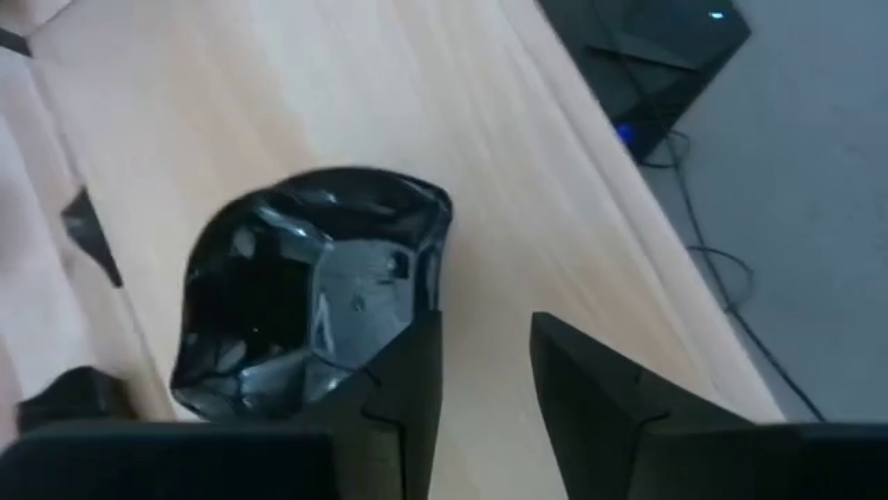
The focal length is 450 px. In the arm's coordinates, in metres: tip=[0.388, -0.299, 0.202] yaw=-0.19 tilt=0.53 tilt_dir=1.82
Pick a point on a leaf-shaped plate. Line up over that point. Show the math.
Leaf-shaped plate: pixel (312, 293)
Going straight down, the gripper lands at: (510, 325)
Offset right in the image ≈ -0.059 m
Offset up in the image ≈ 0.010 m
Image right, in the arm's axes = (cos(yaw), sin(yaw)) = (cos(-0.19), sin(-0.19)) = (0.982, -0.189)
Image up, in the arm's axes = (-sin(yaw), cos(yaw)) = (0.189, 0.982)
Move = offset right × image right + offset up × image up = -0.059 × (0.982, -0.189) + 0.010 × (0.189, 0.982) = (-0.056, 0.021) m
New position = tip + move = (0.388, -0.299) + (-0.056, 0.021) = (0.332, -0.278) m
Length of the move = √((-0.056)² + 0.021²) = 0.060 m
Lined up before the move (within 0.02 m)? 0.060 ≥ 0.02, so no
